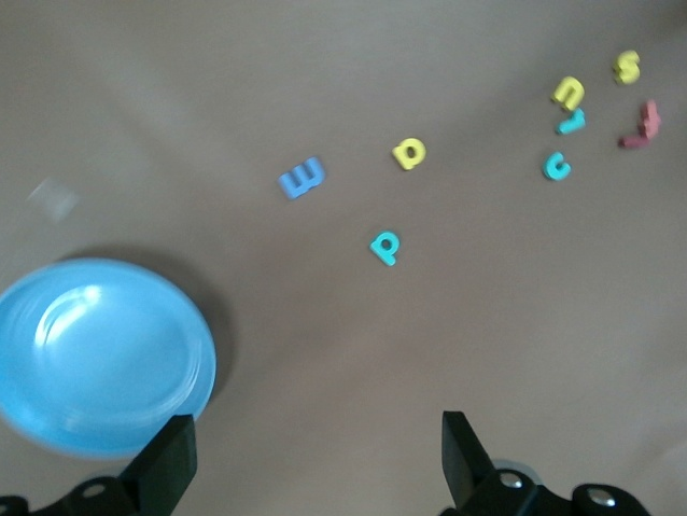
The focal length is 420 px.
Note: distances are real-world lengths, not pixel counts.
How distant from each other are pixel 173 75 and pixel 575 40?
36.2 centimetres

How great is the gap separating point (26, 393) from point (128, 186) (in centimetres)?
21.9

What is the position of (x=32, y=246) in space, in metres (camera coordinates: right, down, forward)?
(-0.273, -0.010, 0.366)

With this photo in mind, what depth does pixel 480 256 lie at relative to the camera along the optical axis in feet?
1.416

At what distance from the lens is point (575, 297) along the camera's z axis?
46.2 centimetres

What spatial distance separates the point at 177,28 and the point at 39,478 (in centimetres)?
46.1

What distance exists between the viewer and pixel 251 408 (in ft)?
1.447

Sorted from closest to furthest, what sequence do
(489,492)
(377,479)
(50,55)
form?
(489,492)
(50,55)
(377,479)

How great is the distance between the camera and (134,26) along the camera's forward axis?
332 millimetres

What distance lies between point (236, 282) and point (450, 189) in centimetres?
22.7

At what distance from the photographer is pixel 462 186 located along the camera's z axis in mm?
408

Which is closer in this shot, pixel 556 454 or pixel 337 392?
pixel 337 392

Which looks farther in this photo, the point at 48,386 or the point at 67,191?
the point at 48,386

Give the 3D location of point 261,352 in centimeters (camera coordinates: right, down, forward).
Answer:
(-8.4, 9.7, 42.5)

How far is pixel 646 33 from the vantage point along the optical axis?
0.394 m

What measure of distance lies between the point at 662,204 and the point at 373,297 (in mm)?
332

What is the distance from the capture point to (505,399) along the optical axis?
1.594 feet

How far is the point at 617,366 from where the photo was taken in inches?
19.57

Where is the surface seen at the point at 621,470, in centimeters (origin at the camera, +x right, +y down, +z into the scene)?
(37.2, 28.4, 54.6)

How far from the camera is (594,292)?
46.4 centimetres

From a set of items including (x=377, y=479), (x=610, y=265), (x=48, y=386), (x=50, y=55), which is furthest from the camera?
(x=377, y=479)

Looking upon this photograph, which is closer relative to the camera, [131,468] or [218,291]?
[131,468]

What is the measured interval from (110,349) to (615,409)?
23.11 inches
